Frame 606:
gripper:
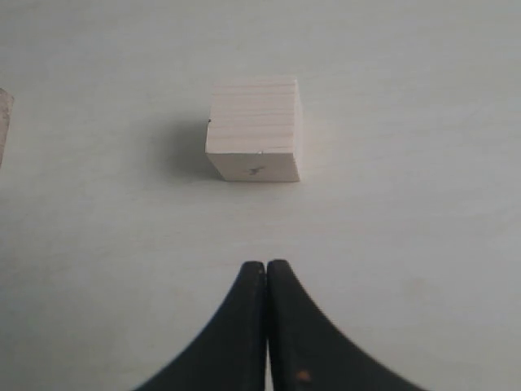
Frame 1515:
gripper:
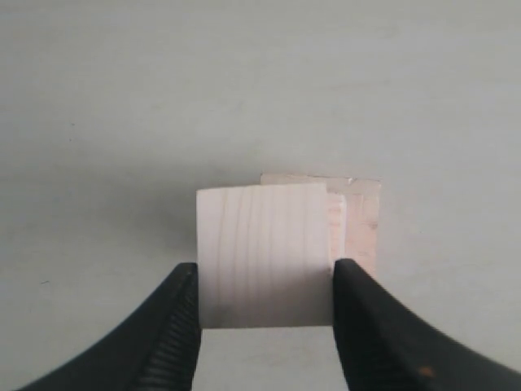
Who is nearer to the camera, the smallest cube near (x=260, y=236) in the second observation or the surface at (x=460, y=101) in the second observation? The smallest cube near (x=260, y=236) in the second observation
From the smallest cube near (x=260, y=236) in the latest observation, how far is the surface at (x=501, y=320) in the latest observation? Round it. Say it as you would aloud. Eleven inches
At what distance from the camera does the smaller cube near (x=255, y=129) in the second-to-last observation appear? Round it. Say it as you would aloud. Nine inches
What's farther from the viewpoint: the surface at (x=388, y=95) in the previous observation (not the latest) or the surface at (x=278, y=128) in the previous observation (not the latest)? The surface at (x=388, y=95) in the previous observation (not the latest)
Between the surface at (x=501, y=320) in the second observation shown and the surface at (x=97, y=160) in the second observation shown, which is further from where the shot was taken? The surface at (x=97, y=160) in the second observation shown
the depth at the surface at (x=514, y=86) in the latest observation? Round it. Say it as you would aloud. Twelve inches
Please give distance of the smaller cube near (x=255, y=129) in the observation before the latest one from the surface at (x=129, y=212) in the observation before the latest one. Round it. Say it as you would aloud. Four inches
